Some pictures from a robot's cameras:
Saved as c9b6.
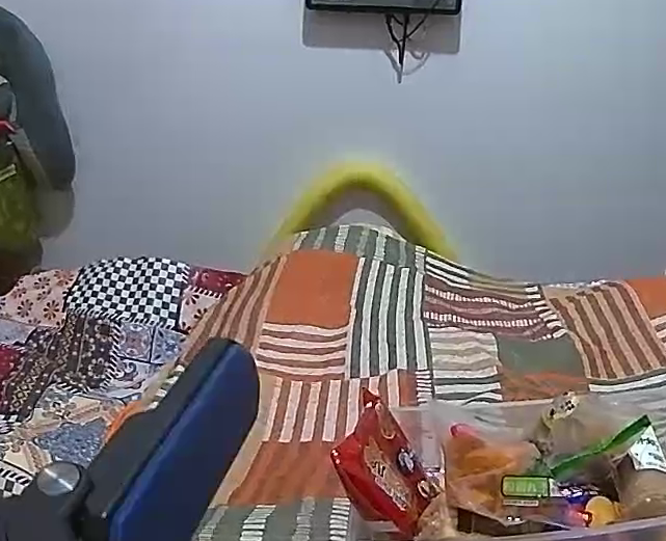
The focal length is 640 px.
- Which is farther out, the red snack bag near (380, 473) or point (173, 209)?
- point (173, 209)
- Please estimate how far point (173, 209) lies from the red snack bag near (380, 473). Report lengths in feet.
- roughly 5 feet
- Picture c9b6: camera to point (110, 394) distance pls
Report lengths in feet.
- roughly 3 feet
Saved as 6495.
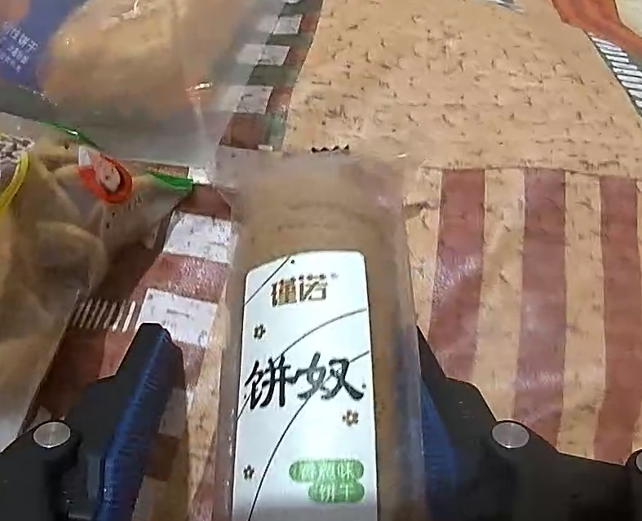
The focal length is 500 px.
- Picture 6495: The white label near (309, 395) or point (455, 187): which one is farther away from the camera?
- point (455, 187)
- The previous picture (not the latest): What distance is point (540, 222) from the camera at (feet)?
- roughly 6 feet
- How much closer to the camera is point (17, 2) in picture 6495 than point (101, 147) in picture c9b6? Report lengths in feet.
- 5 feet
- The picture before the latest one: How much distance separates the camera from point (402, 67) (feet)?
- roughly 5 feet
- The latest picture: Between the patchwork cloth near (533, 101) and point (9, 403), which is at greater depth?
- the patchwork cloth near (533, 101)
